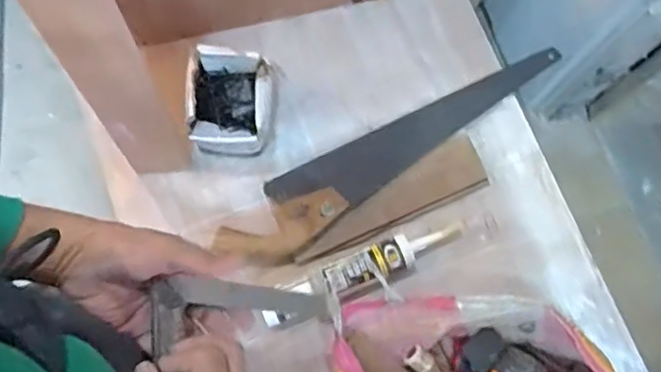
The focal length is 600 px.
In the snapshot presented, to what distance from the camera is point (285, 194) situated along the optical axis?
0.84 m

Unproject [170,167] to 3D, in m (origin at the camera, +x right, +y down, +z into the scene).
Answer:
(-0.226, -0.026, 0.849)

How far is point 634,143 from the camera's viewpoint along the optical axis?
134.8 centimetres

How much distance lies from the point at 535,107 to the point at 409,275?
2.236 ft

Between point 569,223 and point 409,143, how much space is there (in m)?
0.25

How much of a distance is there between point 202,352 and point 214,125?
0.43 m

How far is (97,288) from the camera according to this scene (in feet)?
1.62

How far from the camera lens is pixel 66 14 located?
1.923 ft

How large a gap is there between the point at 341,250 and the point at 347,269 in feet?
0.18

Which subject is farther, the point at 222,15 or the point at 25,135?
the point at 25,135

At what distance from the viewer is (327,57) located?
89.3 cm

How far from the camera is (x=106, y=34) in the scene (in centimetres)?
61.8

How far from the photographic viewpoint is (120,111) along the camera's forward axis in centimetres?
73.2

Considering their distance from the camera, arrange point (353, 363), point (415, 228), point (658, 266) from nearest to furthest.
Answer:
point (353, 363) → point (415, 228) → point (658, 266)

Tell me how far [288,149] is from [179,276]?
37.3cm

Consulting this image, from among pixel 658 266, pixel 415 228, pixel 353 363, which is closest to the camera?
pixel 353 363

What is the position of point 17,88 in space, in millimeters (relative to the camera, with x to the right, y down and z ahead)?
(-764, -239, 1467)

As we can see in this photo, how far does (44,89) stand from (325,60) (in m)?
0.91

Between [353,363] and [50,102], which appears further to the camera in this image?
[50,102]

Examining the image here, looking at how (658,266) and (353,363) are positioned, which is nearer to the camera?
(353,363)

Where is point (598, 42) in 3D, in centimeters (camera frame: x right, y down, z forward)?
(47.2, -25.2, 106.0)

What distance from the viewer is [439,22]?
895 millimetres

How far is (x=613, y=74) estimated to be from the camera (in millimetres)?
1156
